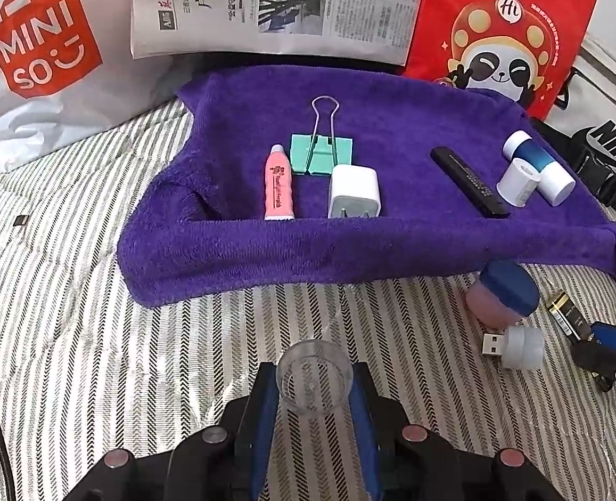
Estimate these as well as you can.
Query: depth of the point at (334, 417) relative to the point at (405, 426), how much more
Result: 2.0 in
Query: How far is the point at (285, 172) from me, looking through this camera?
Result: 7.8 in
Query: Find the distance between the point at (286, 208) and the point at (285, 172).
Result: 1.3 in
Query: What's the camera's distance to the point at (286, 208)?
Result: 7.0 in
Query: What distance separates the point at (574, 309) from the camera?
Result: 6.4 in
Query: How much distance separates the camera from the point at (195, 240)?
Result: 5.3 in
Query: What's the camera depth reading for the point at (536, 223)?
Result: 6.6 in
